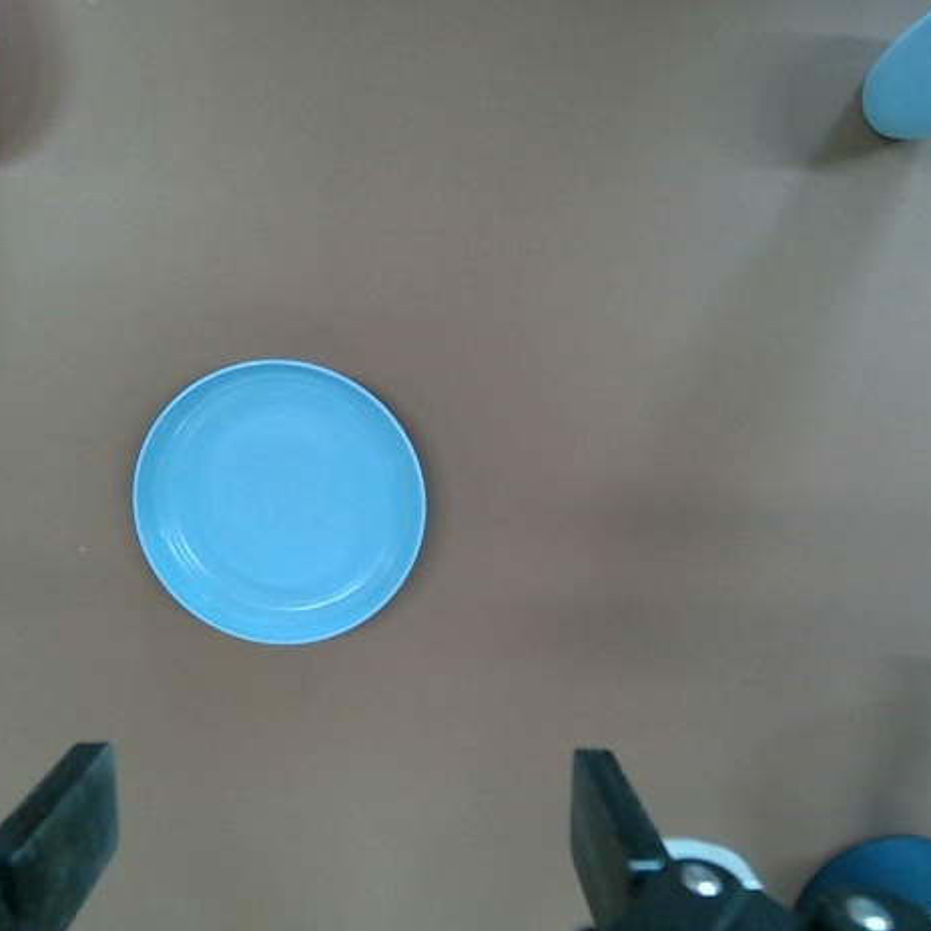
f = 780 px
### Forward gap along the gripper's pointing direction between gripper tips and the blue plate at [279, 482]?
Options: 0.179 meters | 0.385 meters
0.385 meters

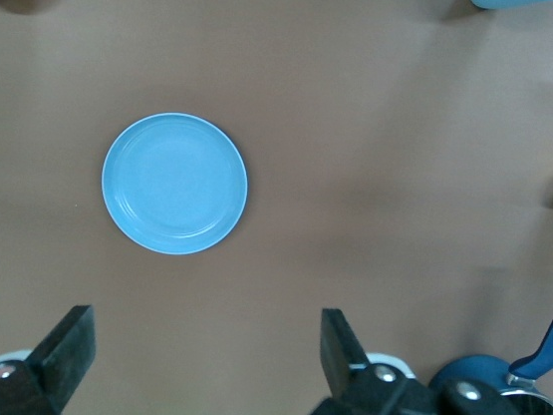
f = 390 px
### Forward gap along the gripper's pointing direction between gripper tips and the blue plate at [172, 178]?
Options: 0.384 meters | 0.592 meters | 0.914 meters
0.384 meters

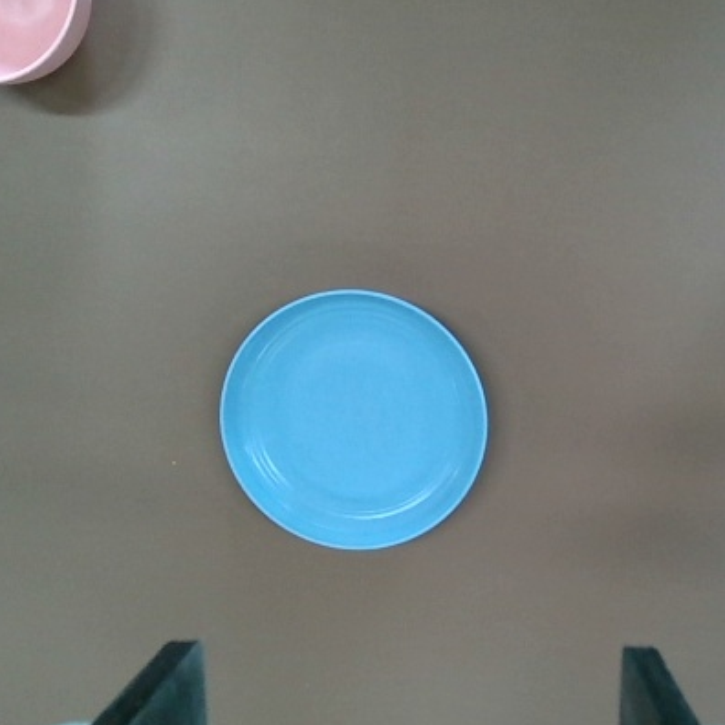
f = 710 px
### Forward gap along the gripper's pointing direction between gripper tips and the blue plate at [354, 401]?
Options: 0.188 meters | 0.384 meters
0.384 meters

